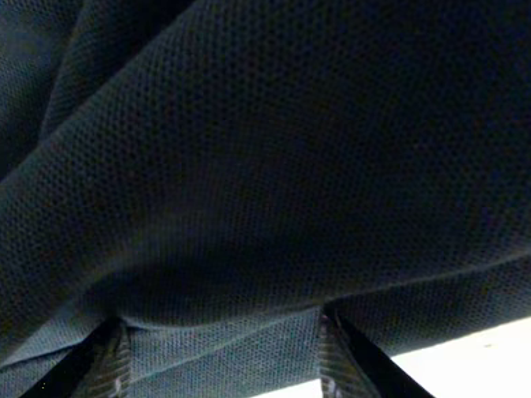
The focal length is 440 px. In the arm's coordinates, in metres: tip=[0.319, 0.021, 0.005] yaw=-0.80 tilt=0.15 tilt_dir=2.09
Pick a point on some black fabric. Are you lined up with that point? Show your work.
Black fabric: pixel (187, 141)
Spot straight below the gripper: (224, 334)
Gap right in the image ≈ -0.001 m
Gap up in the image ≈ 0.052 m
Image right, in the arm's axes = (cos(yaw), sin(yaw)) = (cos(-0.80), sin(-0.80)) = (0.697, -0.717)
Image up, in the arm's axes = (-sin(yaw), cos(yaw)) = (0.717, 0.697)
Move = gap right * image right + gap up * image up = -0.001 * (0.697, -0.717) + 0.052 * (0.717, 0.697) = (0.037, 0.037) m
New position = tip + move = (0.319, 0.021) + (0.037, 0.037) = (0.356, 0.058) m
Length of the move = sqrt(0.037^2 + 0.037^2) = 0.052 m
Lined up (within 0.02 m)? 0.052 >= 0.02, so no
